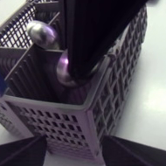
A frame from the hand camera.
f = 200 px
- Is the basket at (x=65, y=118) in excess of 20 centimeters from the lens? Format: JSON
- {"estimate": false}
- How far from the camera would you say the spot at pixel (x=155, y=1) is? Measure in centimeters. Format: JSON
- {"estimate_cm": 42.4}
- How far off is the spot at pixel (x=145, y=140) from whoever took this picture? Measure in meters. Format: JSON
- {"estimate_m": 0.216}
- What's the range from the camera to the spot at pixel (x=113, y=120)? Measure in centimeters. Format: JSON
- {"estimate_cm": 18.2}
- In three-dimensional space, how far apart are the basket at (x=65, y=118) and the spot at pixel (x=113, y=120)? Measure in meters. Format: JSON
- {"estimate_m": 0.060}
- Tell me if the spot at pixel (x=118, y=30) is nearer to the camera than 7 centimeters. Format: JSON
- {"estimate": false}
